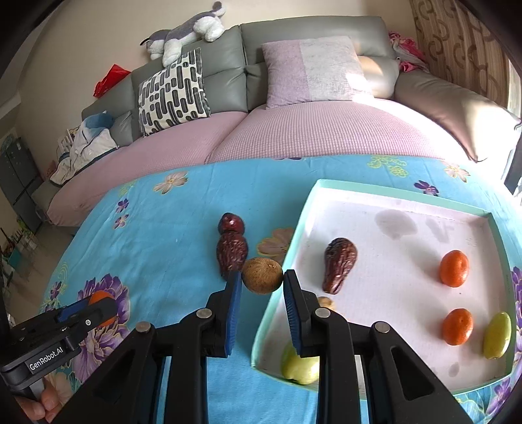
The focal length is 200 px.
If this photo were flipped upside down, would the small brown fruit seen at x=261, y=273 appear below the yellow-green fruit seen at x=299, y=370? Yes.
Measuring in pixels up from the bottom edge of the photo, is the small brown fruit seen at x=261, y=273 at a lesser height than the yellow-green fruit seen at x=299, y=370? No.
